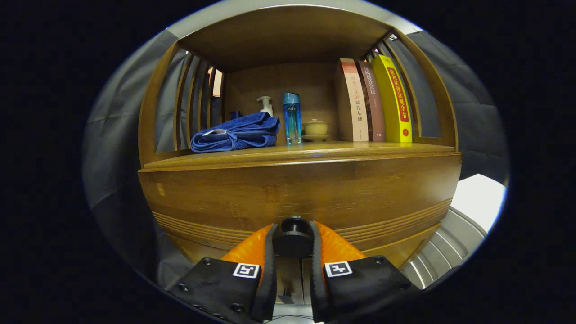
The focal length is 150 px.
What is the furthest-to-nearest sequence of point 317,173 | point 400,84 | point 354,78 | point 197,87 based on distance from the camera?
1. point 197,87
2. point 354,78
3. point 400,84
4. point 317,173

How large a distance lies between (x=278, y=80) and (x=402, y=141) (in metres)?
0.470

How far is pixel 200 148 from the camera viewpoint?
0.271 meters

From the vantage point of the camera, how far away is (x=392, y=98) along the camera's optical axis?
24.5cm

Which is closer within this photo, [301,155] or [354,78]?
[301,155]

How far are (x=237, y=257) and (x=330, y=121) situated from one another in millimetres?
510

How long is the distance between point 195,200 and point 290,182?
5.19 inches

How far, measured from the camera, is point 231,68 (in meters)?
0.418

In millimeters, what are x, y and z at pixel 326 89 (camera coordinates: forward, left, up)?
(456, -127, 327)

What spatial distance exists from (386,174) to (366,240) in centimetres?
10.9

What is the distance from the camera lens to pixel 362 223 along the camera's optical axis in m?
0.159

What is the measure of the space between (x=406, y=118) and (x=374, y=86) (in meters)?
0.131

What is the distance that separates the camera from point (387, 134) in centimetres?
30.1

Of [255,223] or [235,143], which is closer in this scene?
[255,223]

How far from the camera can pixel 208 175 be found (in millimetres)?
155

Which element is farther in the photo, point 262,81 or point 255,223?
point 262,81

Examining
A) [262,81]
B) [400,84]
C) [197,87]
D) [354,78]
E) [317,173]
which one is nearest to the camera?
[317,173]

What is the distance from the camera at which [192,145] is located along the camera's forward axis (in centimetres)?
27.4

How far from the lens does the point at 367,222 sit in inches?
6.23

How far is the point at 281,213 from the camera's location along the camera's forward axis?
0.159 meters

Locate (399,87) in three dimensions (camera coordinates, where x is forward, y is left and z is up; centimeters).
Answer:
(22.2, -25.3, 21.9)

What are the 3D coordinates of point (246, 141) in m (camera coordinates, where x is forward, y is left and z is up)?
(0.267, 0.086, 0.058)

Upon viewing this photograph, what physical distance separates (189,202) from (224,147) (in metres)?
0.141
